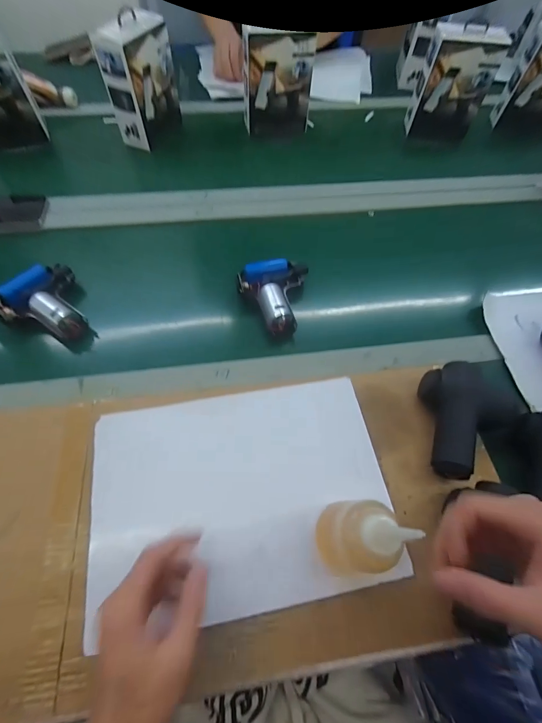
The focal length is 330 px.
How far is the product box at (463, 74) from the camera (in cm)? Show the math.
Opposite edges: (475, 23), (435, 140)
True span: about 26.2 cm
Span in the image = sqrt((475 - 435)^2 + (140 - 23)^2) = 124 px
Distance = focal length * true span / span in the image = 330 * 26.2 / 124 = 69.7 cm
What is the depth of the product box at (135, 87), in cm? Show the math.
Opposite edges: (108, 21), (149, 151)
True span: about 26.7 cm
Span in the image = sqrt((149 - 108)^2 + (151 - 21)^2) = 136 px
Distance = focal length * true span / span in the image = 330 * 26.7 / 136 = 64.8 cm
